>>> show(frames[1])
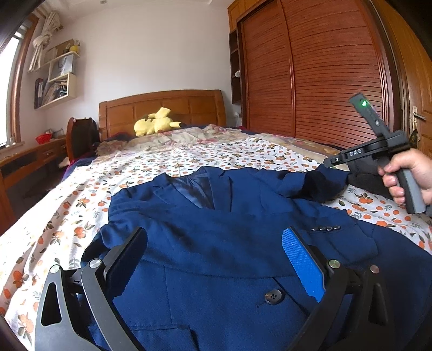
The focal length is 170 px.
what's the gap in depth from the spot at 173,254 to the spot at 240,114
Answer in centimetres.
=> 186
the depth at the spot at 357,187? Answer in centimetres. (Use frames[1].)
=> 37
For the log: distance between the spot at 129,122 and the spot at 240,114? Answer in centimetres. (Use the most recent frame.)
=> 138
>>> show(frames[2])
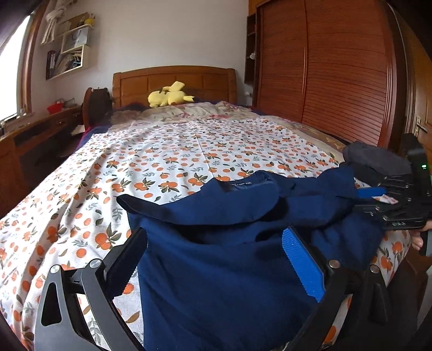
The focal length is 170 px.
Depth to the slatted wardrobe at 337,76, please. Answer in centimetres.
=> 68
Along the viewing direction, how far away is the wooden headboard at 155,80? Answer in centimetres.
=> 152
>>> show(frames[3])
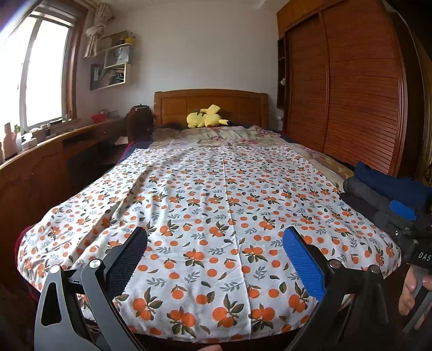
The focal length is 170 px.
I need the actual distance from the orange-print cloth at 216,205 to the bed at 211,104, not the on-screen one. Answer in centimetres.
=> 172
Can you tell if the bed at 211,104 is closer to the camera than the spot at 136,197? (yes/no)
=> No.
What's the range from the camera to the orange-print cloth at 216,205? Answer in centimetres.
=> 55
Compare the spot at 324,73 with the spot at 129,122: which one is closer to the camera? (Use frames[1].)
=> spot at 324,73
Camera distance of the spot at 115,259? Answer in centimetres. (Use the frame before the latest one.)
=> 7
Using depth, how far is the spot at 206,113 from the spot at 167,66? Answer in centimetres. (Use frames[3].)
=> 88
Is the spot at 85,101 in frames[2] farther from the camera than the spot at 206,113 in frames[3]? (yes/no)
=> No.
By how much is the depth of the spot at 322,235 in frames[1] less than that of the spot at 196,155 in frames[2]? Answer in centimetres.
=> 35
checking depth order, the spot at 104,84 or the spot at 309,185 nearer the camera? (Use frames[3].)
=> spot at 309,185
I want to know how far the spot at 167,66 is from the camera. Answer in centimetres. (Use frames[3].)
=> 172
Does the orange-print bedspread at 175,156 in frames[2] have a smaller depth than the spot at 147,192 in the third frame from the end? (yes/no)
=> No.
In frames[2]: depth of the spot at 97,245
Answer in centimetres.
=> 22
